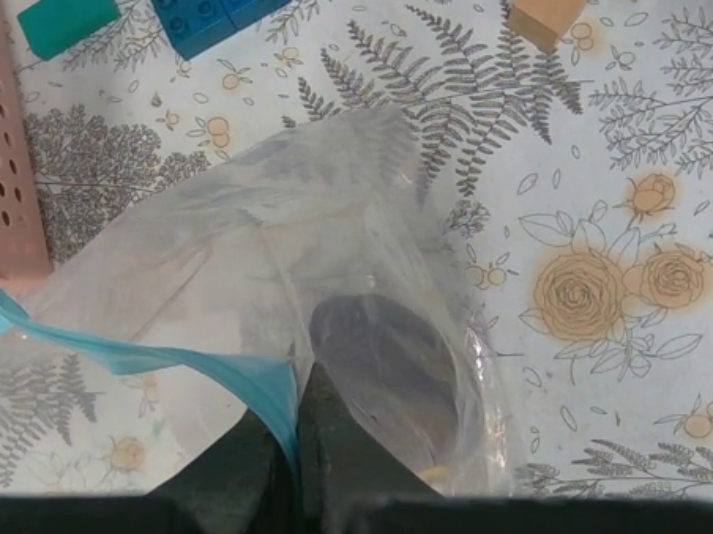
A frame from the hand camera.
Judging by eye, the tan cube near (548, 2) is 313 millimetres from the camera.
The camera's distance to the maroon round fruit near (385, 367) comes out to 330 millimetres.
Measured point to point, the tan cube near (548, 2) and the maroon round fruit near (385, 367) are 181 millimetres apart.
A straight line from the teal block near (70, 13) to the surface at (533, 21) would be 233 millimetres long.
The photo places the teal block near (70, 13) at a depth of 352 millimetres.
